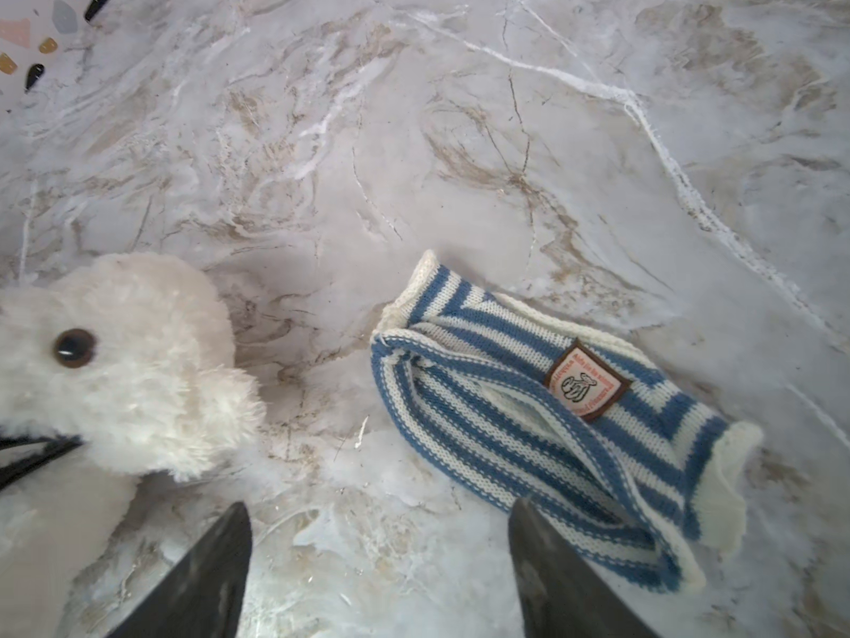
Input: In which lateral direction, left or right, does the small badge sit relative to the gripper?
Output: right
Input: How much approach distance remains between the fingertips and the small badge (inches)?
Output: 3.7
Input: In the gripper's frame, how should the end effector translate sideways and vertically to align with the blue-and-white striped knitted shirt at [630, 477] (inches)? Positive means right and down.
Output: [4.5, 1.8]
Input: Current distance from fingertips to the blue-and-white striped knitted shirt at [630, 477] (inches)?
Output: 5.2
